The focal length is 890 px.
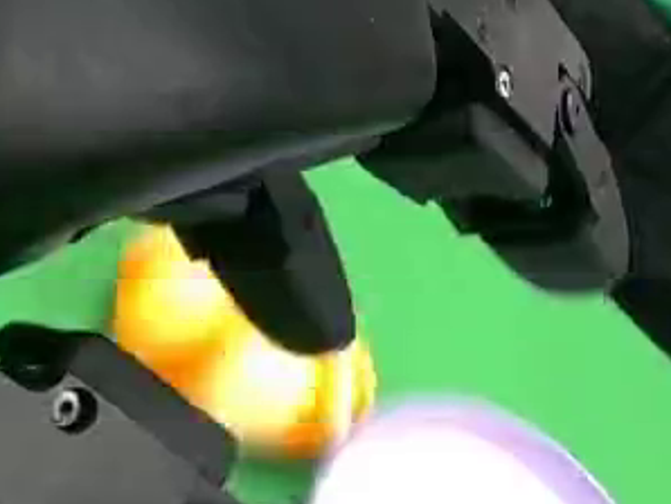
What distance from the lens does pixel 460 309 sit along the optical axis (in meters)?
0.48

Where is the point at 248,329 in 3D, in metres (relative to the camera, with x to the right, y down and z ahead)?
(-0.028, 0.026, 0.297)

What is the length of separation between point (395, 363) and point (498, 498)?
80mm

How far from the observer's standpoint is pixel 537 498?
39.2cm

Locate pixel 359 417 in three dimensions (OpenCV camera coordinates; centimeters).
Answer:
(0.9, 6.3, 33.2)

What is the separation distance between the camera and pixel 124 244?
369mm

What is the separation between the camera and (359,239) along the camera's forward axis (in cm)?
46.6

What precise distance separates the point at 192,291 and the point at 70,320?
0.05m

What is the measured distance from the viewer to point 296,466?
1.101ft

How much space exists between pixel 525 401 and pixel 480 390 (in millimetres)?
32

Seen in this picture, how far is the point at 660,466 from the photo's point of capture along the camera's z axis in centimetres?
48.5

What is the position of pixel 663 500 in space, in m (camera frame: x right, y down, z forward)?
(0.181, 0.138, 0.463)

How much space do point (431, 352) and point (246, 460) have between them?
139 millimetres

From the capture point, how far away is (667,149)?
2.824 ft

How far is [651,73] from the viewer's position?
836 mm

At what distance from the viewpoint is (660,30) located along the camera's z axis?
82.6 centimetres
